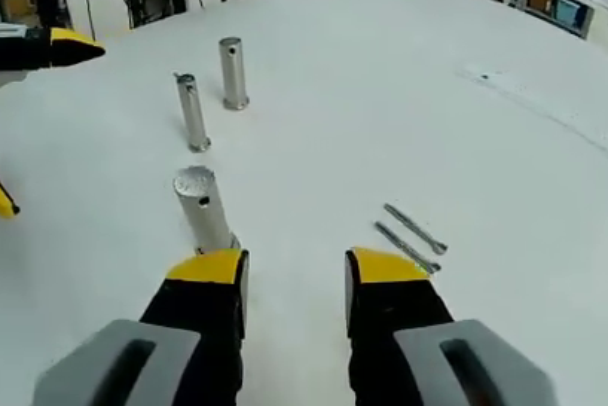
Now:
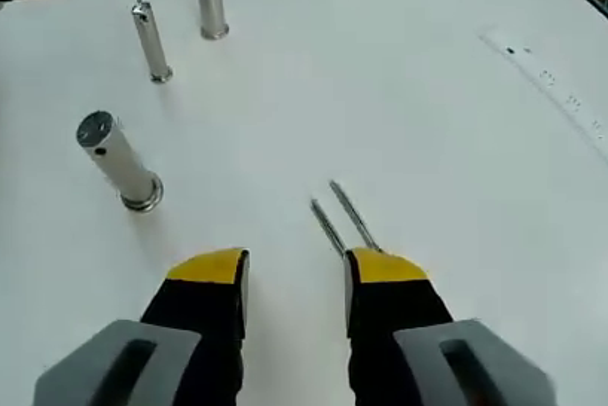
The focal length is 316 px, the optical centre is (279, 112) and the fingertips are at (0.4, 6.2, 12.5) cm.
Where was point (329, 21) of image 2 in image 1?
[330, 82]
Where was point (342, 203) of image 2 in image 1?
[400, 220]
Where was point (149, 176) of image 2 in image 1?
[229, 232]
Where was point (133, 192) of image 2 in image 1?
[214, 244]
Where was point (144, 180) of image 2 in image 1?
[227, 234]
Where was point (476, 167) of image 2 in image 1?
[489, 170]
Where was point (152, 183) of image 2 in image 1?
[232, 239]
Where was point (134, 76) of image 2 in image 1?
[172, 149]
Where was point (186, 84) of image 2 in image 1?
[226, 149]
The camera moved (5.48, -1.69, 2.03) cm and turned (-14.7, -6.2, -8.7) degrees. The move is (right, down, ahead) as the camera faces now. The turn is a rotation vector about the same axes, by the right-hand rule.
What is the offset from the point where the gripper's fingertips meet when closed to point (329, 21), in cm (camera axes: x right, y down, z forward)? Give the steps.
Match in image 1: (330, 82)
Lens distortion: small
Corrected for the turn = (330, 82) rotated by (14.7, 6.2, 8.7) degrees = (381, 6)
Shift in x = 381 − 329 = 52 px
Pixels from centre = 381 − 279 = 102 px
Depth = (focal length × move right − pixels from centre × move ahead) / shift = (316 × 5.48 − 102 × 2.03) / 52 = (1731.68 − 207.06) / 52 = 1524.62 / 52 = 29.3 cm
Right of the camera ≈ 4.8 cm
Down from the camera ≈ -8.8 cm
Offset = (right, down, depth) − fingertips = (4.8, -8.8, 29.3) − (0.4, 6.2, 12.5) = (4.4, -15.0, 16.8) cm
Between the fingers? no
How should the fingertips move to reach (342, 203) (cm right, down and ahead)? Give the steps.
Match in image 1: (400, 220)
Lens distortion: too large to triangulate
Depth by eye ≈ 17.0 cm
Right of the camera ≈ 3.5 cm
Down from the camera ≈ 5.1 cm
Offset = (right, down, depth) − fingertips = (3.5, 5.1, 17.0) − (0.4, 6.2, 12.5) = (3.1, -1.1, 4.5) cm
Between the fingers? no
